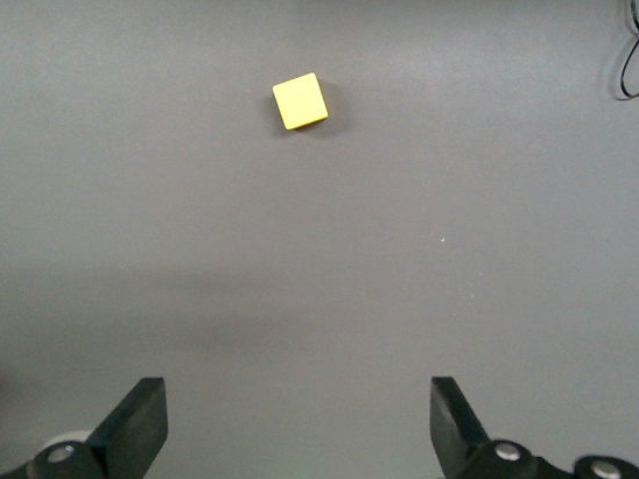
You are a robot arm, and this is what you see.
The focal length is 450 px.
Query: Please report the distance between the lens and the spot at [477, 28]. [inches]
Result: around 20.7 inches
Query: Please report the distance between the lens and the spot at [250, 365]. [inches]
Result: around 24.9 inches
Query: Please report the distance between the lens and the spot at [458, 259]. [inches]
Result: around 23.1 inches
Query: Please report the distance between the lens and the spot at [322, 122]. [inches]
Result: around 21.9 inches
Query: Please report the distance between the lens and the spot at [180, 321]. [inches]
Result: around 24.5 inches
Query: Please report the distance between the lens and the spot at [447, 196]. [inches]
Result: around 22.5 inches
